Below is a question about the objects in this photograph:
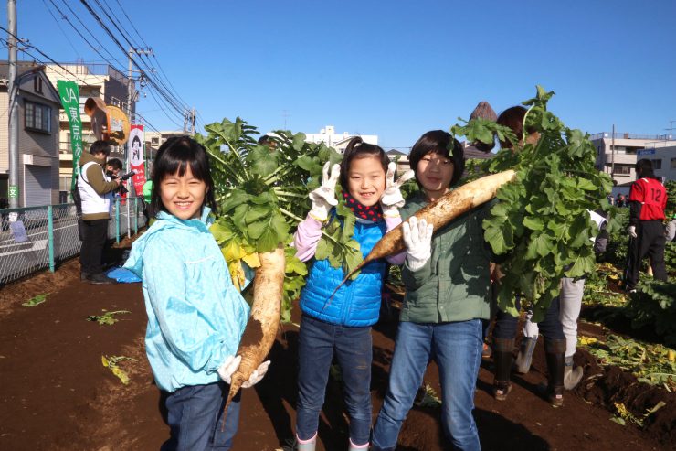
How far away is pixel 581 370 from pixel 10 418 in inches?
188

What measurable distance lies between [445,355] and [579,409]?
2.21 meters

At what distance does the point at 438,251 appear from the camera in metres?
2.43

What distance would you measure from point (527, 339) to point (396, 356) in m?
2.46

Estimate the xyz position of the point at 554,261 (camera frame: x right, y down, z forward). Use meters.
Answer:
(1.06, 0.18, 2.13)

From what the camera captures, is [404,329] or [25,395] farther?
[25,395]

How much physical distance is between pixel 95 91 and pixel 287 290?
166 feet

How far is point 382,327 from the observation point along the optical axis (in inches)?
223

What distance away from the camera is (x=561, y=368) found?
11.8ft

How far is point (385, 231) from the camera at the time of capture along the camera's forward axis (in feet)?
8.57

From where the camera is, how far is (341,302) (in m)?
2.48

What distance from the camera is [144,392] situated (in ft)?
12.6

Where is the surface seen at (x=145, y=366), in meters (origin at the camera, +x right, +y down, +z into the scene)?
(-1.96, 1.43, 4.41)

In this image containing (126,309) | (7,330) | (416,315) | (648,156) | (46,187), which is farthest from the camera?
(648,156)

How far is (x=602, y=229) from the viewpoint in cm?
361

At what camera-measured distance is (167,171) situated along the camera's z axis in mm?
1979

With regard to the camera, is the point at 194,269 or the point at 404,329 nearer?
the point at 194,269

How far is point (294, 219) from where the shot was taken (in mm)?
2787

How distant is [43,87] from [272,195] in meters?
31.4

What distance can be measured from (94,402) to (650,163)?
8648 millimetres

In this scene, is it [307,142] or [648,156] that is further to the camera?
[648,156]

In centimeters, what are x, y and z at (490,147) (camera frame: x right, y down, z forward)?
(95, -48, 269)

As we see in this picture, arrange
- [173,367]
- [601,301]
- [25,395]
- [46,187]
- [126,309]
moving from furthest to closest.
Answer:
[46,187]
[601,301]
[126,309]
[25,395]
[173,367]
